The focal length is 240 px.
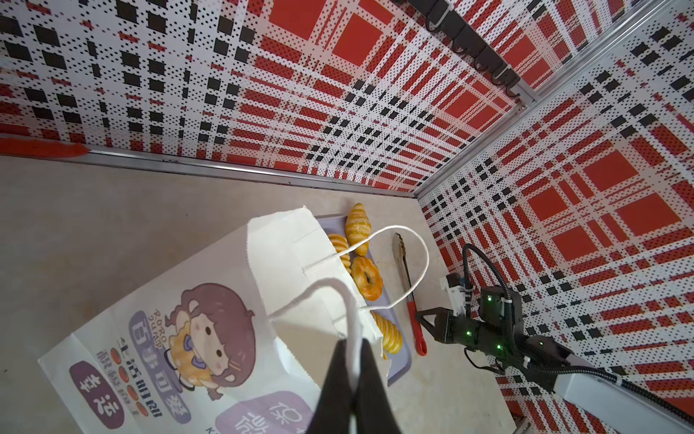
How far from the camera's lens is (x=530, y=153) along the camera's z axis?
721 mm

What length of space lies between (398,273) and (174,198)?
0.558m

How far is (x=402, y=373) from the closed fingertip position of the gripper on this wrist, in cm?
54.7

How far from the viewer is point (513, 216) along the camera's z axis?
2.463ft

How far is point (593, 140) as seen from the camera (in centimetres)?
61.4

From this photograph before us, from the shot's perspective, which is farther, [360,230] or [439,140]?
[439,140]

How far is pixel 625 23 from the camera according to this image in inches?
21.84

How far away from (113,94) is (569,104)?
100.7cm

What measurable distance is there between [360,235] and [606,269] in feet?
1.975

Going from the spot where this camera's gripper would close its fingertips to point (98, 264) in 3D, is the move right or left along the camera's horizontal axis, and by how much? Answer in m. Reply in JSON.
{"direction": "left", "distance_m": 0.375}

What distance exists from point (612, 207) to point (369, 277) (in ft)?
1.985

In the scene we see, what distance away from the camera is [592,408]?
36.9cm

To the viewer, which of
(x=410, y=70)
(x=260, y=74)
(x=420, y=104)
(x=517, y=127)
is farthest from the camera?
(x=517, y=127)

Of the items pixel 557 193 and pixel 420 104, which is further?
pixel 557 193

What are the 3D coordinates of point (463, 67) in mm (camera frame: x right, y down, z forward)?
(251, -310, 550)

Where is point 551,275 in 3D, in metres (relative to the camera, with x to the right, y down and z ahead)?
(0.551, 0.159, 0.674)

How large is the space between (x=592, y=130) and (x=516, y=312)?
0.497m

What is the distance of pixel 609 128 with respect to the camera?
1.945ft

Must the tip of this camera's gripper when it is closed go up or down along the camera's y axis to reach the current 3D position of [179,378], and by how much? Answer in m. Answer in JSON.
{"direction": "down", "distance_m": 0.060}

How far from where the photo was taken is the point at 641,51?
0.555 metres

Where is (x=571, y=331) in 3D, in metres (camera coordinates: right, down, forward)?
(0.576, 0.287, 0.639)

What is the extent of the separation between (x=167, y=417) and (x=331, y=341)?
14.5 centimetres

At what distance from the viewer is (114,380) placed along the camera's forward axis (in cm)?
20.1

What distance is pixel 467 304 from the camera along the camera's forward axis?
562 millimetres

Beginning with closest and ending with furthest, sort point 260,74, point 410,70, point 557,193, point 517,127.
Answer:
point 260,74 → point 410,70 → point 557,193 → point 517,127

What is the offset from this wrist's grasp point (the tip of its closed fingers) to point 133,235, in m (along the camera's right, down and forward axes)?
(-0.359, -0.018, 0.306)

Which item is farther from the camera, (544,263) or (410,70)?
(544,263)
